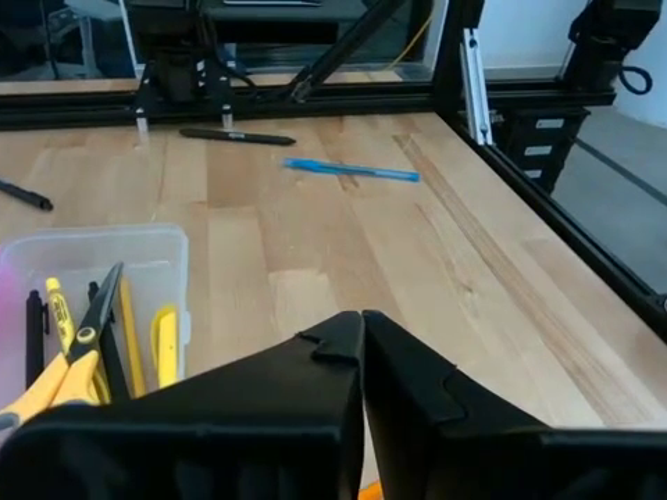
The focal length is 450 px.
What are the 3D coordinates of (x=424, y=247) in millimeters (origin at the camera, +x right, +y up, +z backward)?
(81, 2, -409)

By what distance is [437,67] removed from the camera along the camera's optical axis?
63.5cm

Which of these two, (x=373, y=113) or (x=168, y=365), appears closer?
(x=168, y=365)

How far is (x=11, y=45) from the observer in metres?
2.200

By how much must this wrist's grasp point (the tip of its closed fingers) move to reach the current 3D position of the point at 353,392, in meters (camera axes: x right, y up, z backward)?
(0.000, -0.001, 0.043)

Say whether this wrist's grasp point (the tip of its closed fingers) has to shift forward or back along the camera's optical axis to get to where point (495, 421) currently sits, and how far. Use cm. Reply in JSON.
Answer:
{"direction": "back", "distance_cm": 5.0}

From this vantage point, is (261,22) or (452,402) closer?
(452,402)

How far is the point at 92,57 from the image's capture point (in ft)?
5.506

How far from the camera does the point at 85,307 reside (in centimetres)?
31.6

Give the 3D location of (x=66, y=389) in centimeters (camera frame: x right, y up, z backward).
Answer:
(-15.1, -7.9, -24.2)

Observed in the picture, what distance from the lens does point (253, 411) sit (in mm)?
51

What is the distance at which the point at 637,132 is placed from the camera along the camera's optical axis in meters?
2.748

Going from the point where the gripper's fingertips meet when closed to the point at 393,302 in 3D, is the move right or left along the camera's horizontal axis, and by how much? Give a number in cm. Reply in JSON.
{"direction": "right", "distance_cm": 4.3}

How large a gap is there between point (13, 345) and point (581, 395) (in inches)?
14.90

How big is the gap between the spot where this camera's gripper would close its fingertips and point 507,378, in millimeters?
235

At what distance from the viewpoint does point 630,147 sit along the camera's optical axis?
2.563 m

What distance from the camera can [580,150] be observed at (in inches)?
98.40

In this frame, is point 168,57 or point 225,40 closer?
point 168,57

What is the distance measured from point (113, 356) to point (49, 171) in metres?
0.285

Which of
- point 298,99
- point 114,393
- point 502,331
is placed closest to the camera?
point 114,393

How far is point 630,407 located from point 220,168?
1.365 feet

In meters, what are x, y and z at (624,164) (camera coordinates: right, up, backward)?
(1.497, 0.440, -2.404)

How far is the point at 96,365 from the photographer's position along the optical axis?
26.1 centimetres

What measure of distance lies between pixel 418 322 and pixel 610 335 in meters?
0.143

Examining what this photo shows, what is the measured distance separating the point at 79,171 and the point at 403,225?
34.4 centimetres

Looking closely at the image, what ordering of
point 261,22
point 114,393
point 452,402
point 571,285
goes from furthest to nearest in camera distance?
1. point 261,22
2. point 571,285
3. point 114,393
4. point 452,402

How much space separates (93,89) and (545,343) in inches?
24.88
